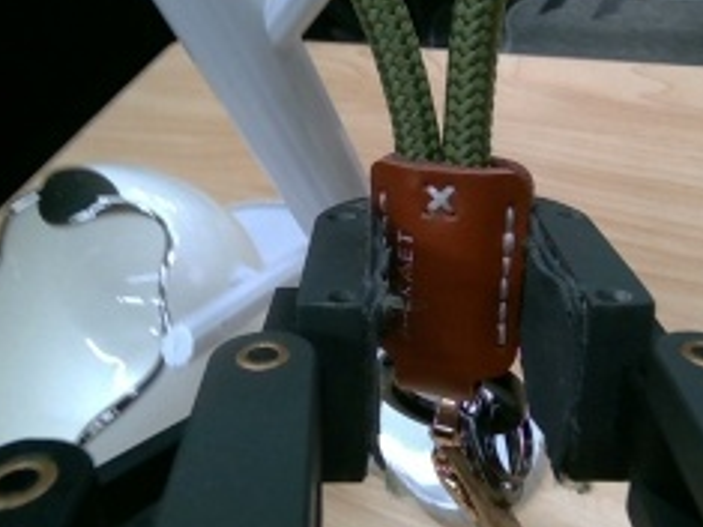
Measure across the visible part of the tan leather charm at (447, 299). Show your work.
Real size ≈ 3.3 cm
Endpoints: (445, 396), (452, 165)
Size in the image = √((452 - 445)² + (396 - 165)²) = 231 px
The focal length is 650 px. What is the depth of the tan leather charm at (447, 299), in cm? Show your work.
Depth = focal length · real size / size in the image = 650 · 3.3 / 231 = 9.3 cm
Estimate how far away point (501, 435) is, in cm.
9.5
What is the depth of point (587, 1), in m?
1.54
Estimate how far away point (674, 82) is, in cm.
34.2
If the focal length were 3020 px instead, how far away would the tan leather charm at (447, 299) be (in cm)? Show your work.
Depth = focal length · real size / size in the image = 3020 · 3.3 / 231 = 43.1 cm
